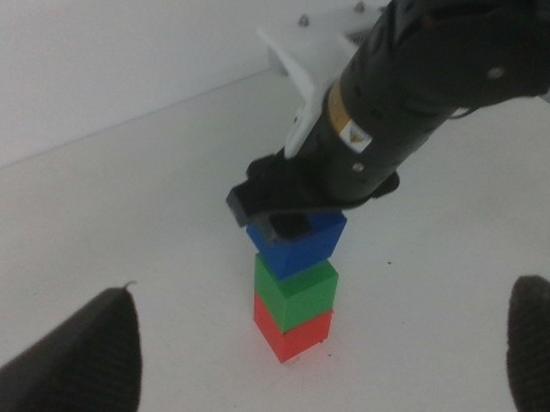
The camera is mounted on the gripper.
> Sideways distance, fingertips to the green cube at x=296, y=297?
left: 1.0cm
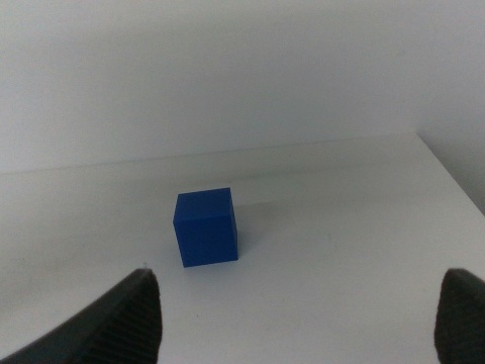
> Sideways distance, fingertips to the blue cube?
left: 6.7cm
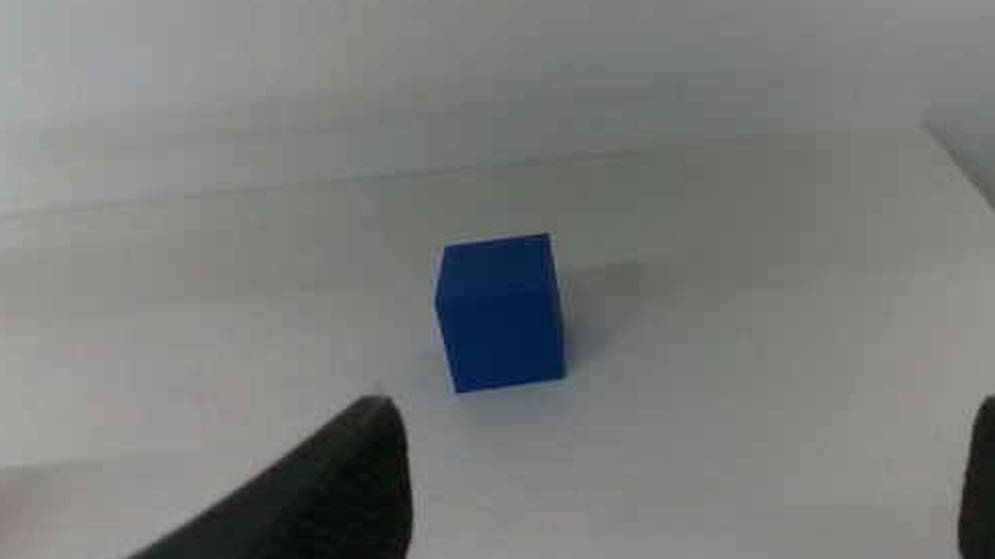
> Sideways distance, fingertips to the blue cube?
left: 6.7cm
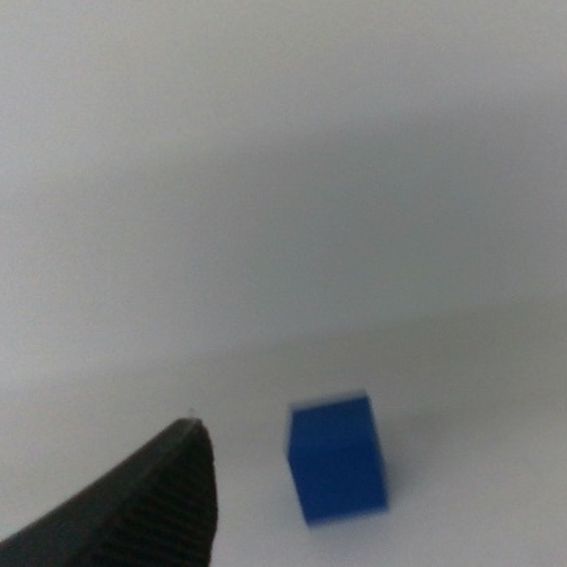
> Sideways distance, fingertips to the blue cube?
left: 3.8cm
